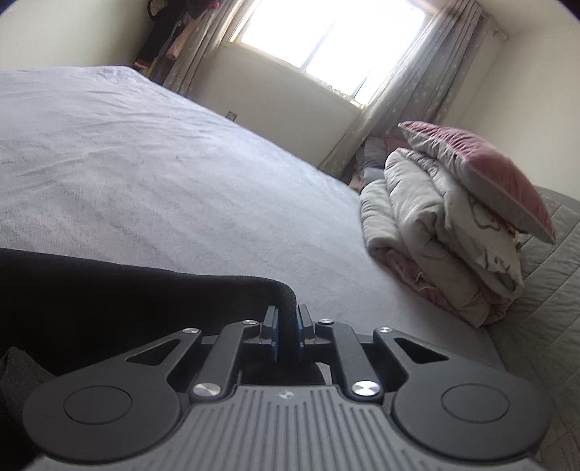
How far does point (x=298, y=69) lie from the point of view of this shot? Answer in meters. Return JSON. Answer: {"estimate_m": 1.90}
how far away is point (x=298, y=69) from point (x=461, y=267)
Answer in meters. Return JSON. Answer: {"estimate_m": 2.03}
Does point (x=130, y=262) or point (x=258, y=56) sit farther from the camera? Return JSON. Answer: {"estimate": "point (x=258, y=56)"}
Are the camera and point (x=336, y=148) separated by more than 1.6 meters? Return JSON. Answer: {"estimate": true}
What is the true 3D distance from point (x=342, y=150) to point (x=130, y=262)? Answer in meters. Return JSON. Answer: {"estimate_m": 2.05}
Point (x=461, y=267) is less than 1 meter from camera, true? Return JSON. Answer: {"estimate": true}
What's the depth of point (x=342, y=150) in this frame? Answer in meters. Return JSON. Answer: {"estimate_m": 2.05}
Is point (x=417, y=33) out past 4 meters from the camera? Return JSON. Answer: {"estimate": false}
